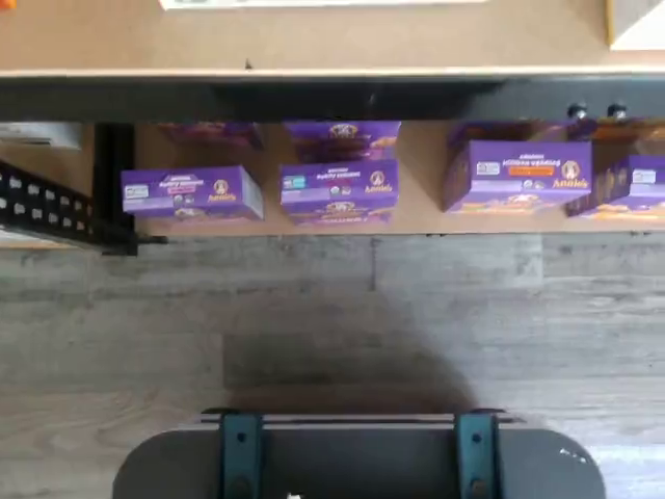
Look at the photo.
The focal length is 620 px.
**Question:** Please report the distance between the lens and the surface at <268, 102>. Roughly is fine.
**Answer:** Approx. 31cm.

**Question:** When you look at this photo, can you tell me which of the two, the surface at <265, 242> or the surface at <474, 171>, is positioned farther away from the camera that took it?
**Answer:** The surface at <265, 242>.

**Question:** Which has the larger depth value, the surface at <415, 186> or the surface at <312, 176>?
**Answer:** The surface at <415, 186>.

